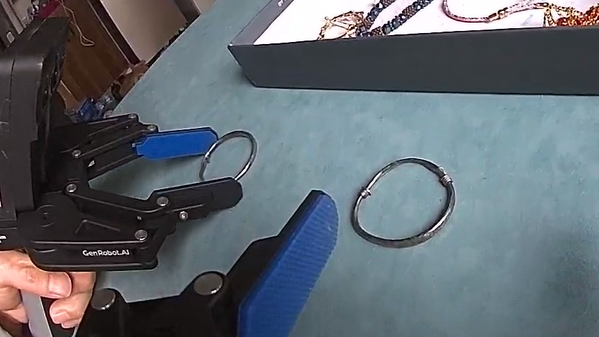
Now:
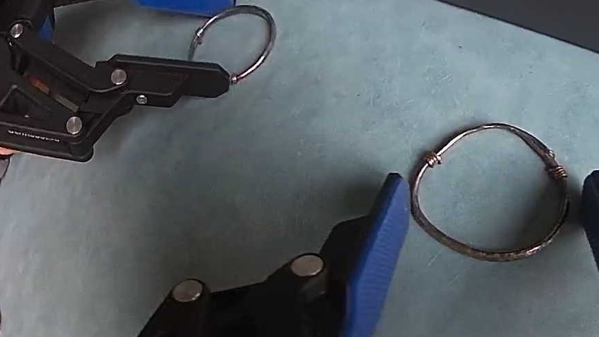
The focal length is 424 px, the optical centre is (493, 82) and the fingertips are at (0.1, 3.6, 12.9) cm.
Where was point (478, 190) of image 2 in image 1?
[396, 205]
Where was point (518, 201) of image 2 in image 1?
[422, 204]
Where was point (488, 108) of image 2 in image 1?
[400, 152]
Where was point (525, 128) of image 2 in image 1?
[423, 158]
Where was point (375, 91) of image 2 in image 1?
[328, 161]
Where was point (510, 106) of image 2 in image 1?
[414, 148]
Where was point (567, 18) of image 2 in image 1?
[450, 76]
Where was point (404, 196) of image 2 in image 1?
[328, 215]
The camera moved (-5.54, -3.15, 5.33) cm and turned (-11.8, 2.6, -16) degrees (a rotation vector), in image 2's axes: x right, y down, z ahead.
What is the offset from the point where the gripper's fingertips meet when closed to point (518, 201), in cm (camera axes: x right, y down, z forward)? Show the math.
In image 1: (422, 204)
Lens distortion: small
With the camera's turn undone = (422, 204) rotated by (11.8, -2.6, 16) degrees = (386, 89)
Disparity in x = 386 - 518 = -132 px
Pixels from centre = 386 - 493 = -107 px
Depth = (focal length · move right - pixels from centre · move ahead) / disparity = (424 · (-5.54) - (-107) · 5.33) / (-132) = (-2348.96 - (-570.31)) / (-132) = -1778.65 / (-132) = 13.5 cm
Right of the camera = (x - centre x) · depth / focal length = (518 - 493) · 13.5 / 424 = 0.8 cm
Down from the camera = (y - centre y) · depth / focal length = (201 - 82) · 13.5 / 424 = 3.8 cm
From the fingertips = (right, down, depth) - fingertips = (0.8, 3.8, 13.5) - (0.1, 3.6, 12.9) = (0.7, 0.2, 0.6) cm
Between the fingers? yes
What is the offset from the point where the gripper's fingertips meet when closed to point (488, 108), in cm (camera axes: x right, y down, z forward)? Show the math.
In image 1: (400, 152)
Lens distortion: small
With the camera's turn undone = (400, 152) rotated by (11.8, -2.6, 16) degrees = (377, 34)
Disparity in x = 377 - 488 = -111 px
Pixels from centre = 377 - 493 = -116 px
Depth = (focal length · move right - pixels from centre · move ahead) / disparity = (424 · (-5.54) - (-116) · 5.33) / (-111) = (-2348.96 - (-618.28)) / (-111) = -1730.68 / (-111) = 15.6 cm
Right of the camera = (x - centre x) · depth / focal length = (488 - 493) · 15.6 / 424 = -0.2 cm
Down from the camera = (y - centre y) · depth / focal length = (108 - 82) · 15.6 / 424 = 1.0 cm
From the fingertips = (right, down, depth) - fingertips = (-0.2, 1.0, 15.6) - (0.1, 3.6, 12.9) = (-0.3, -2.6, 2.7) cm
Between the fingers? no
